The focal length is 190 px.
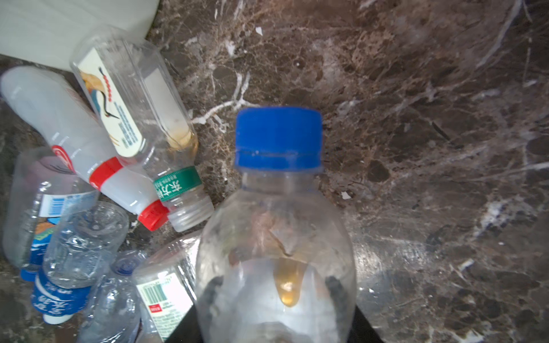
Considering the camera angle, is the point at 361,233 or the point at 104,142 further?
the point at 104,142

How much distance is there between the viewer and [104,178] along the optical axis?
0.188 meters

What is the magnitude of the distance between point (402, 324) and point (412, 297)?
0.024 metres

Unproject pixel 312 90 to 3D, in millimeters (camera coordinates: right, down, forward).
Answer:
(35, -69, 165)

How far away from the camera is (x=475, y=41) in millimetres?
131

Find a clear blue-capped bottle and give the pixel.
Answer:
[276,232]

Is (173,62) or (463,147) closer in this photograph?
(463,147)

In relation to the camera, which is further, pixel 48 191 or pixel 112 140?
pixel 48 191

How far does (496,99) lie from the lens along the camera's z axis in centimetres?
13.0

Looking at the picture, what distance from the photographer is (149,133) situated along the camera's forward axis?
153 mm

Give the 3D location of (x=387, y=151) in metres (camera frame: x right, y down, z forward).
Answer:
(0.091, -0.018, 0.153)

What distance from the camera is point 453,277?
0.480ft

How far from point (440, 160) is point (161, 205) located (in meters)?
0.251

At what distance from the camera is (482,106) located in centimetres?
13.3

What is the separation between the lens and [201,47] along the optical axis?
19.4cm

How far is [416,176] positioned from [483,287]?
3.48 inches

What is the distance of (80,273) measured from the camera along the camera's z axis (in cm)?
20.0

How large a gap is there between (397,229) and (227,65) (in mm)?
204
